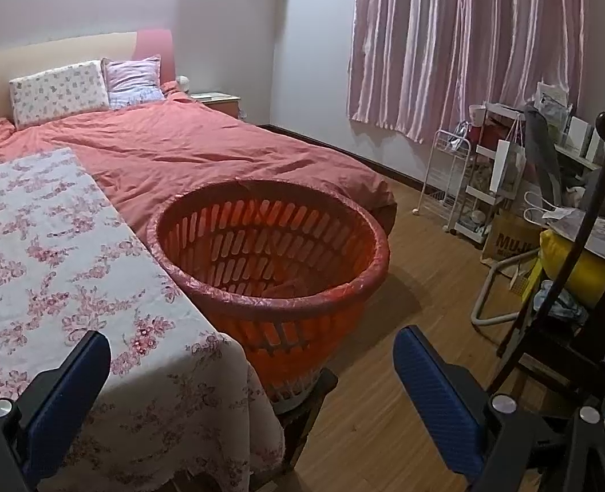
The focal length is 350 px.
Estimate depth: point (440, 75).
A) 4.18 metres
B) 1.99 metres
B
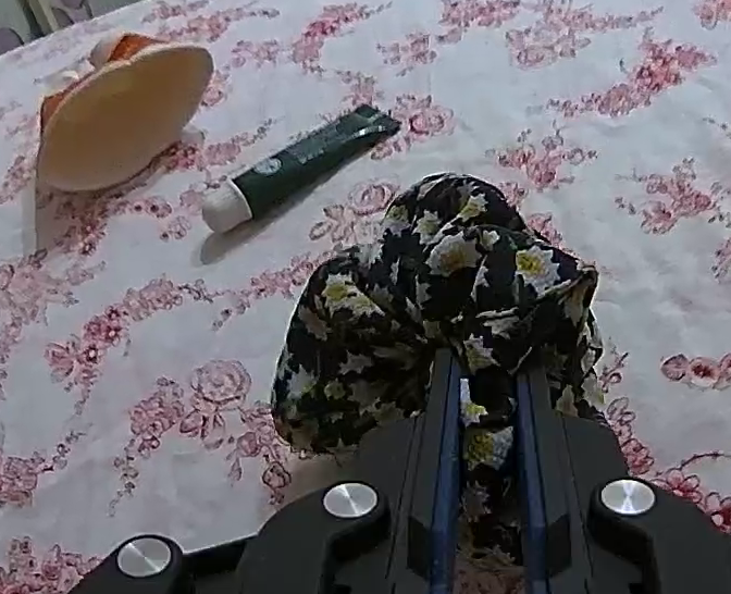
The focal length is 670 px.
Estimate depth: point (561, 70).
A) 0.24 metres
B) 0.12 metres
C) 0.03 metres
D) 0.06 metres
A
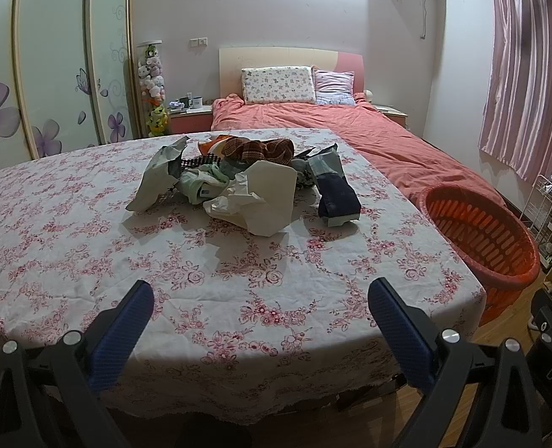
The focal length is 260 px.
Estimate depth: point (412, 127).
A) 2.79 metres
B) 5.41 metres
A
